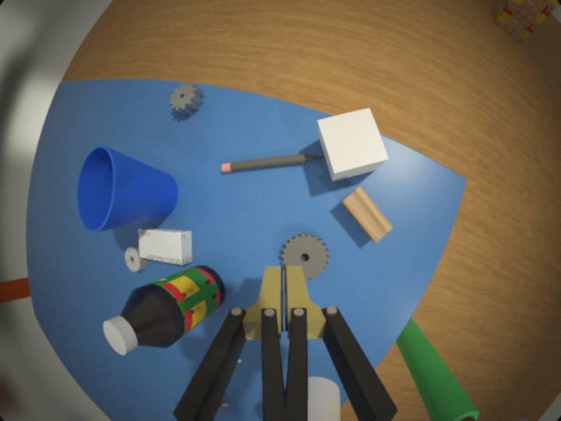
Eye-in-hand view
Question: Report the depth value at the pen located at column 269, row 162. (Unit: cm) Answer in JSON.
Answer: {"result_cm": 22.8}

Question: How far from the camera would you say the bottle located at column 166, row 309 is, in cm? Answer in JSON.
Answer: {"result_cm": 14.9}

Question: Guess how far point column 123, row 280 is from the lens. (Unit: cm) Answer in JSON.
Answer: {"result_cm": 29.1}

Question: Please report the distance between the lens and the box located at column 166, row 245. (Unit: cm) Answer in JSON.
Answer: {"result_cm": 23.9}

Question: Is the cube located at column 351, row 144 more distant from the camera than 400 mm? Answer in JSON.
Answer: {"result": false}

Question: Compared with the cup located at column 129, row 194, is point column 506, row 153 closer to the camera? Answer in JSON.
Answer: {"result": false}

